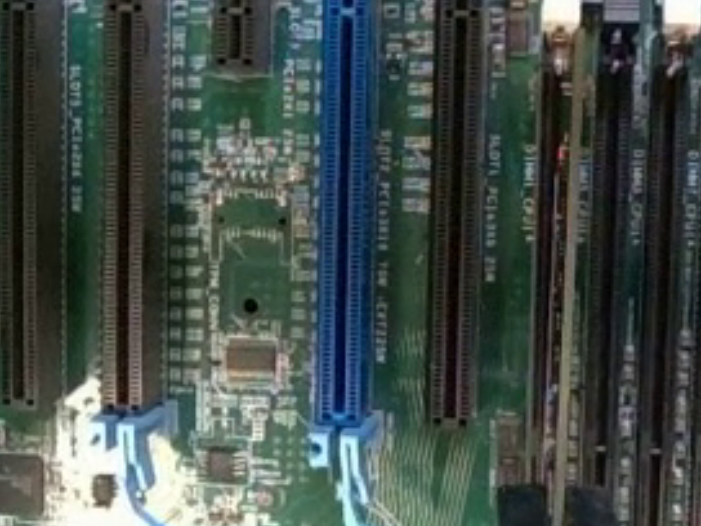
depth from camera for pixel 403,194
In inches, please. Roughly 7.5 inches from the viewpoint.
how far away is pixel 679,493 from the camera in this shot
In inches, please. About 7.3 inches from the camera.
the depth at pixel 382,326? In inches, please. 7.7 inches, roughly.
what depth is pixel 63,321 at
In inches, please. About 8.0 inches.
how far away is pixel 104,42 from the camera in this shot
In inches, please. Approximately 7.5 inches.
